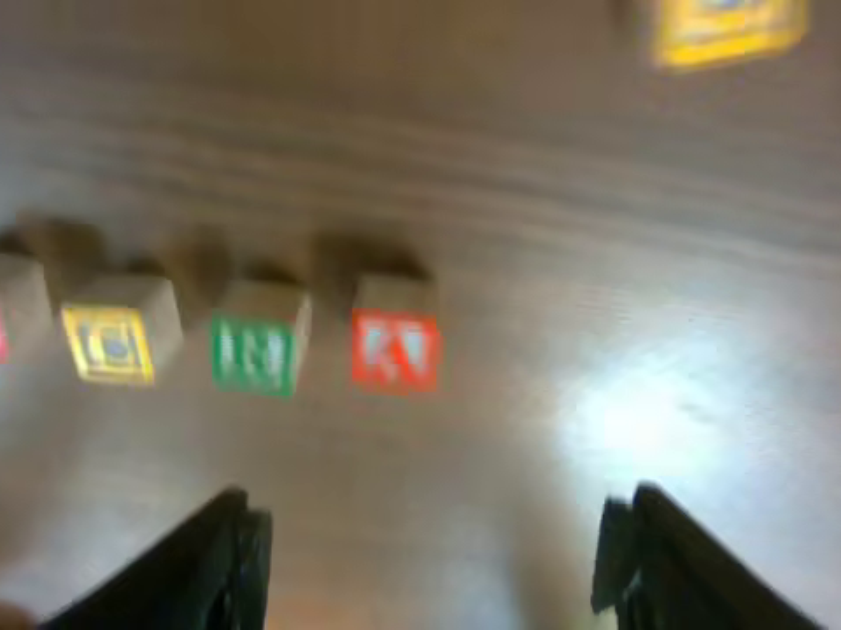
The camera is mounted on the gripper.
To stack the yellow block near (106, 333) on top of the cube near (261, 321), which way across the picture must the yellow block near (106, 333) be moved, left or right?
right
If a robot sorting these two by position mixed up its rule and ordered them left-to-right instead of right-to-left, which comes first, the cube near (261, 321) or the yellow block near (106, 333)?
the yellow block
